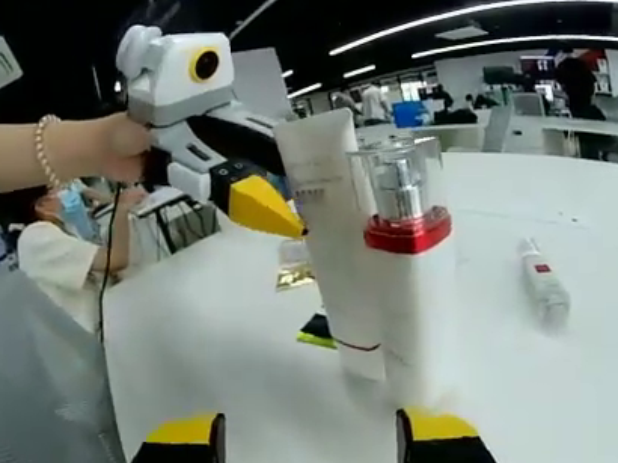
For this image, is the camera closer to the point at 162,53 or not, when compared with the point at 189,401?
=> yes
i need the depth for the point at 443,459
Answer in metres. Reply in plain English.
=> It's about 0.06 metres away.
how far away is the point at 460,201 from the camera in this shot
Answer in metres. Reply in plain English.
=> The depth is 0.56 metres.
